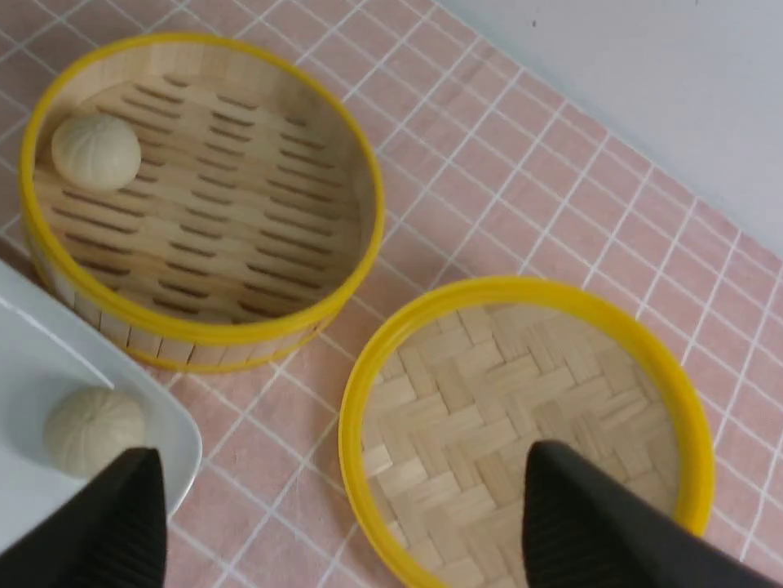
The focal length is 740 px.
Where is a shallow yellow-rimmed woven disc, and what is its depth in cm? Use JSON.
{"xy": [508, 364], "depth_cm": 49.4}
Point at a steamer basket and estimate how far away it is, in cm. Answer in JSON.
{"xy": [207, 262], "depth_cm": 47.4}
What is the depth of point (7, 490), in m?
0.41
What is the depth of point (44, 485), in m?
0.41
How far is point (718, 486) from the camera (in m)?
0.54
